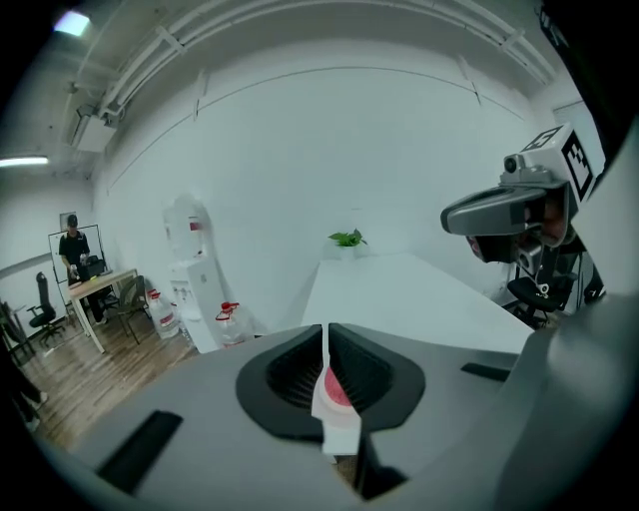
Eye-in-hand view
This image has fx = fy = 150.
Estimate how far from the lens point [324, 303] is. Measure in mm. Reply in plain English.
The depth is 487 millimeters.
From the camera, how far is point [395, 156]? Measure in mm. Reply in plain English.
Depth: 808 millimeters.
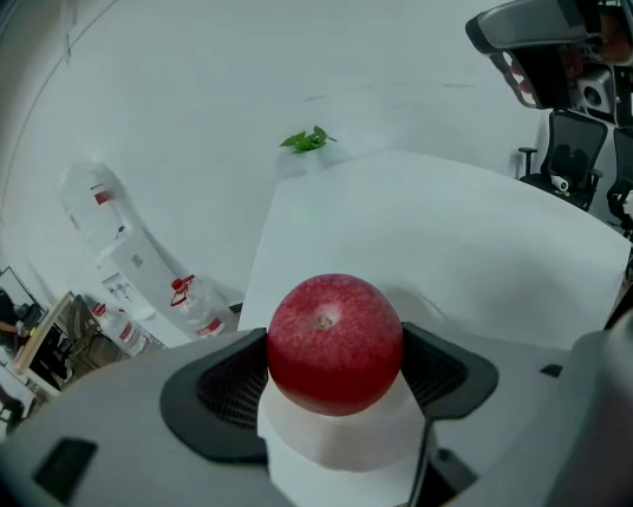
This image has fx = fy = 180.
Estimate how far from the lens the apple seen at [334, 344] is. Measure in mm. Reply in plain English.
The depth is 62 millimeters.
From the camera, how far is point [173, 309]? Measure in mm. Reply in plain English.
Depth: 834 millimeters.
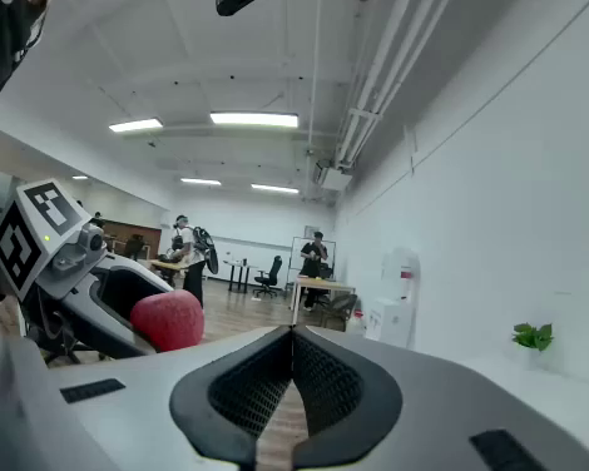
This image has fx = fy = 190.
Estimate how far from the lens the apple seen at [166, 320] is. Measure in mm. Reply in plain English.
The depth is 146 millimeters.
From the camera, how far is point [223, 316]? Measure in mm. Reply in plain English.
Depth: 2964 millimeters.
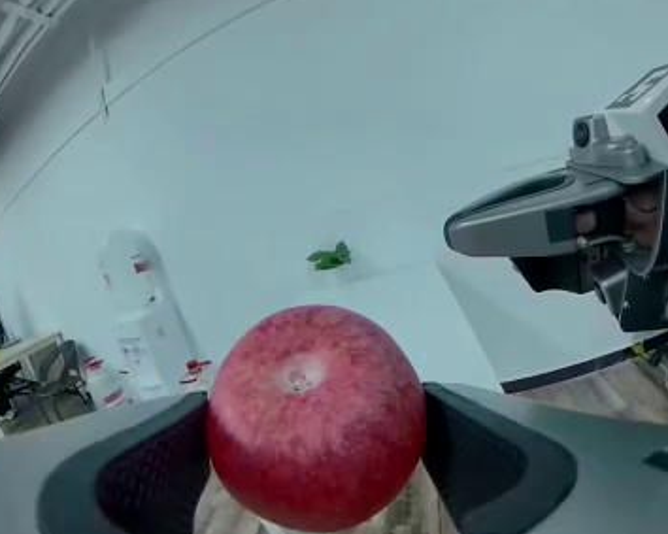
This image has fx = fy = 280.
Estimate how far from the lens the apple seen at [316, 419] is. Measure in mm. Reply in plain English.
The depth is 59 millimeters.
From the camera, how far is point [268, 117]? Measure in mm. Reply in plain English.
Depth: 1195 millimeters.
